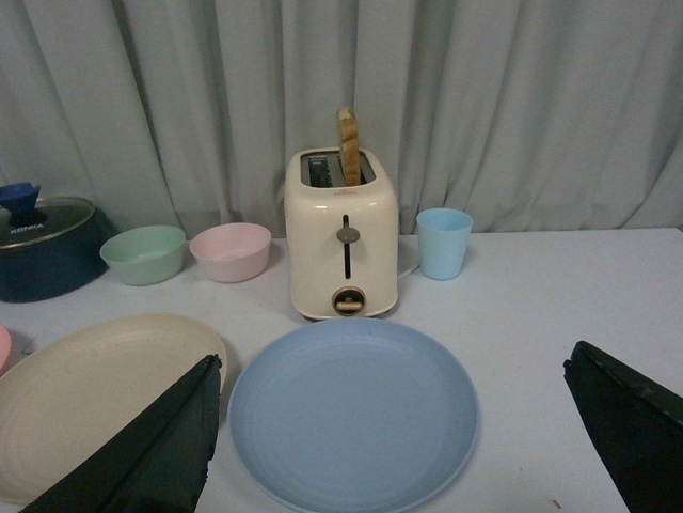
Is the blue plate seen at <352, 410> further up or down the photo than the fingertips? Down.
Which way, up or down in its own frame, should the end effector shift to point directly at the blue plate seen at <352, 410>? Down.
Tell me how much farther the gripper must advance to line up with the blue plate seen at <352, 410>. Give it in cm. 20.3 centimetres.
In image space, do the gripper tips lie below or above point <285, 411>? Above.
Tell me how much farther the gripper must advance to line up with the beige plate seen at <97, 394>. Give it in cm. 22.7 centimetres.
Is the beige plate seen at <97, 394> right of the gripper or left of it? Left.
